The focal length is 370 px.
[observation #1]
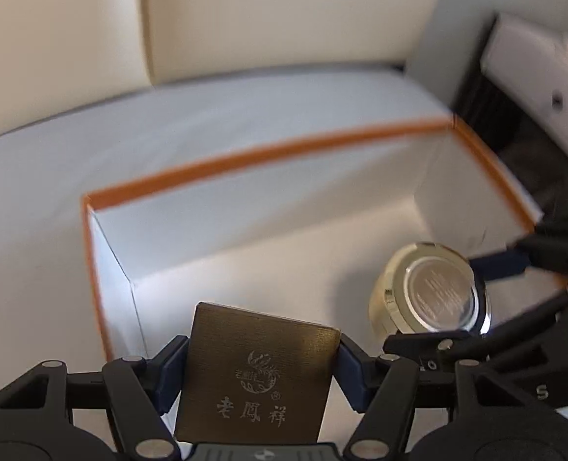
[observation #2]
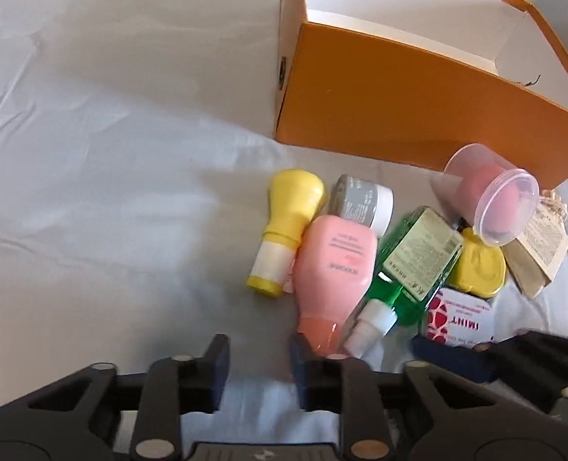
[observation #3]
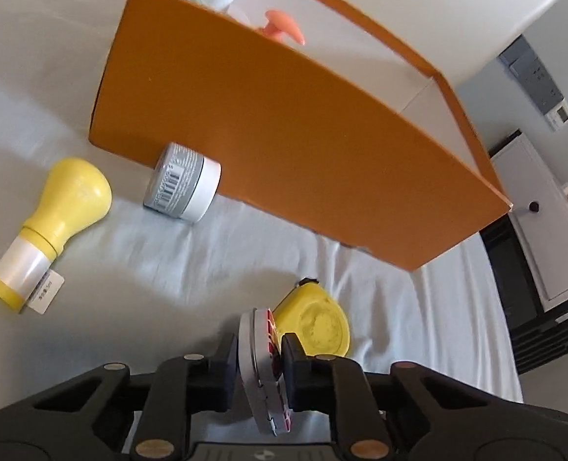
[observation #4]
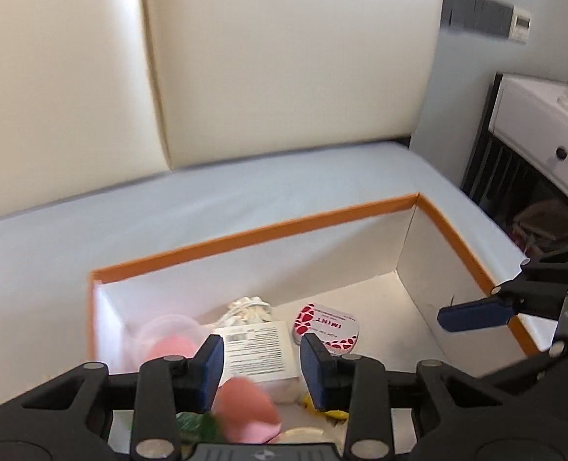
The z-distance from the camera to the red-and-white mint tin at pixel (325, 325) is 13.7 inches.
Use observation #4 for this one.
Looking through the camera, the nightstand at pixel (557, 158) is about 24.3 inches away.
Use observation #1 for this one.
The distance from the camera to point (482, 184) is 10.3 inches.
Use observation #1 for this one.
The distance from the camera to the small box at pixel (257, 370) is 4.7 inches.
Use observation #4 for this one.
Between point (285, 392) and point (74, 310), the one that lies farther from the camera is point (74, 310).
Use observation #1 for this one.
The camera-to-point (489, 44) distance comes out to 26.7 inches.
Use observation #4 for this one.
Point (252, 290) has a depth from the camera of 14.2 inches.
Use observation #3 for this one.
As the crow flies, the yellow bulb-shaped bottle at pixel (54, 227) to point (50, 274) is 1.0 inches.
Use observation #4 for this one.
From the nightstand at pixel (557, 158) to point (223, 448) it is 33.2 inches.
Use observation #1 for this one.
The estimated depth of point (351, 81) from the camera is 20.8 inches.
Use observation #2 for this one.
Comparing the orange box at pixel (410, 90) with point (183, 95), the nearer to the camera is the orange box at pixel (410, 90).
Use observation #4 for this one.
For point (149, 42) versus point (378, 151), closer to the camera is point (149, 42).
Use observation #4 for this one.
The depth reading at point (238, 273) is 13.3 inches.
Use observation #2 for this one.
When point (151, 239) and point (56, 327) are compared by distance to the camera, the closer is point (56, 327).
